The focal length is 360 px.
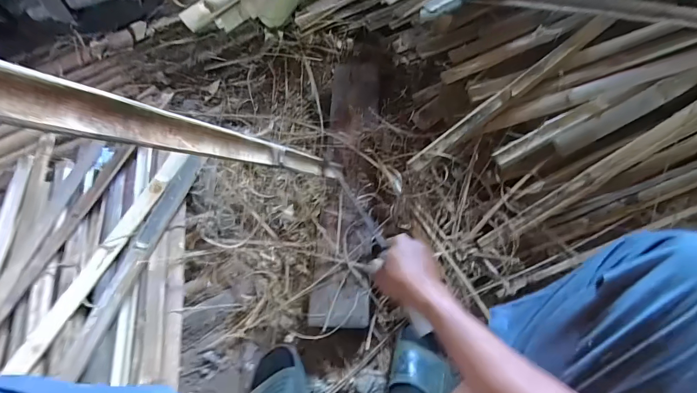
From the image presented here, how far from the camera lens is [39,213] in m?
0.894

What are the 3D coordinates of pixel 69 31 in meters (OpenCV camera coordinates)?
(-0.886, -0.522, 1.152)

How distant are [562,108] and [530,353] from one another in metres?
0.523

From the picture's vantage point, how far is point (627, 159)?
2.341ft

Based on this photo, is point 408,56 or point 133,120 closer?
point 133,120

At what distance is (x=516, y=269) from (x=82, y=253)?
3.102 ft

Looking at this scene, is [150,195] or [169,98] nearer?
[150,195]

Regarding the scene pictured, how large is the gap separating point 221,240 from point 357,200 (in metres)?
0.332

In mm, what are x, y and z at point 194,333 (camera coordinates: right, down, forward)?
(-328, 292, 773)

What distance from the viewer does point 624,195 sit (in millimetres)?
726

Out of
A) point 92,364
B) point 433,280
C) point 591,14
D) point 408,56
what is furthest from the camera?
point 408,56

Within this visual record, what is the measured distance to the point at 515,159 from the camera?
722 millimetres

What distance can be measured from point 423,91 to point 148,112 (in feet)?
2.449

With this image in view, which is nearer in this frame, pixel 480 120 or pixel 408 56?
pixel 480 120

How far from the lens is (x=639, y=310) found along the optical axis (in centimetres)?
36.5

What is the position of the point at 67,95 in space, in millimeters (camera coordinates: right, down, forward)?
(-202, -73, 261)

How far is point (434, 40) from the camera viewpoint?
35.56 inches

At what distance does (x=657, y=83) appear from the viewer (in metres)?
0.727

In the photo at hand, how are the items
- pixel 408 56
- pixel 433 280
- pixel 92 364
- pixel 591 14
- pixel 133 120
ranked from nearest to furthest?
1. pixel 133 120
2. pixel 433 280
3. pixel 92 364
4. pixel 591 14
5. pixel 408 56

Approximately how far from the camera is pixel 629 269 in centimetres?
38.4

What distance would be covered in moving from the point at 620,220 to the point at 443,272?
378 mm

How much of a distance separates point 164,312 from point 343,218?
415 mm

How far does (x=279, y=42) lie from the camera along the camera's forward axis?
1.103 meters
